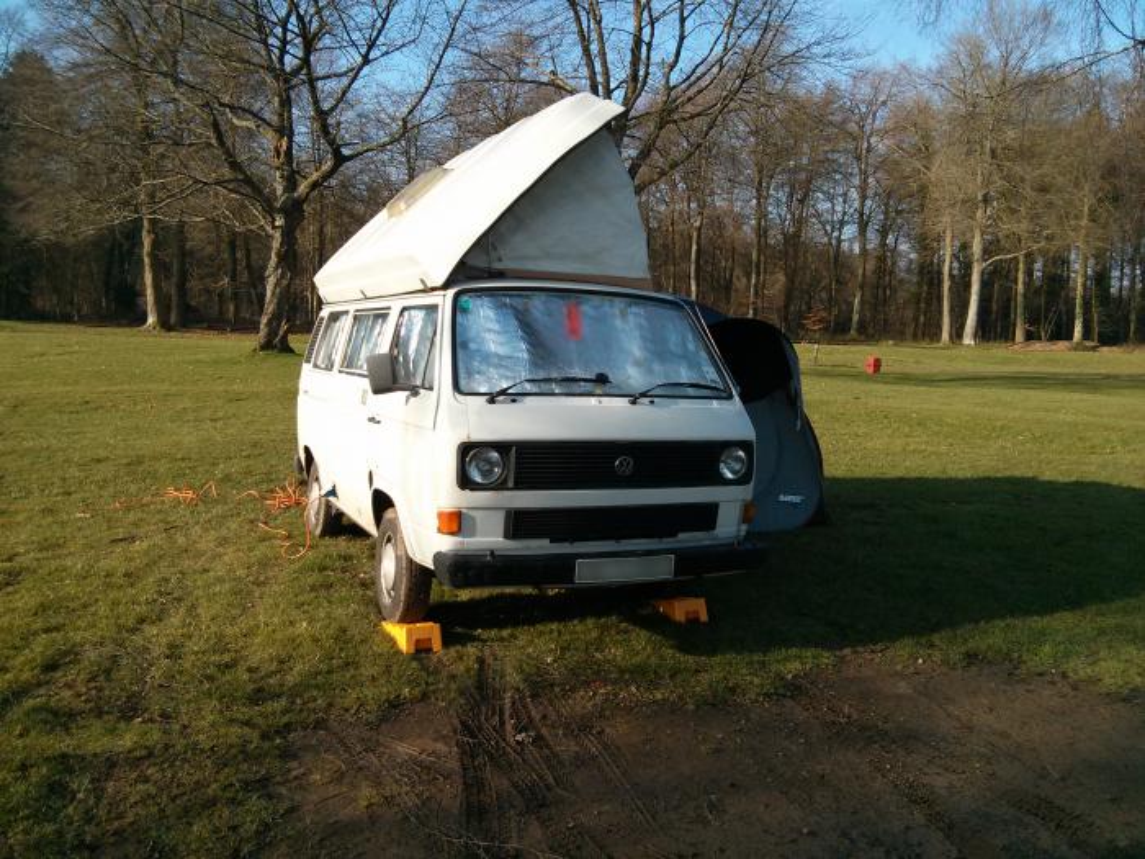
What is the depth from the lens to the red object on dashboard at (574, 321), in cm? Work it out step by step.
Opposite edges: (573, 301), (574, 341)
Real size across the line of sight ~ 24.3 cm
Apparent size = sqrt((574 - 573)**2 + (341 - 301)**2) = 40 px
Focal length ~ 940 px
Distance from the camera = focal length * real size / apparent size = 940 * 24.3 / 40 = 571.0 cm
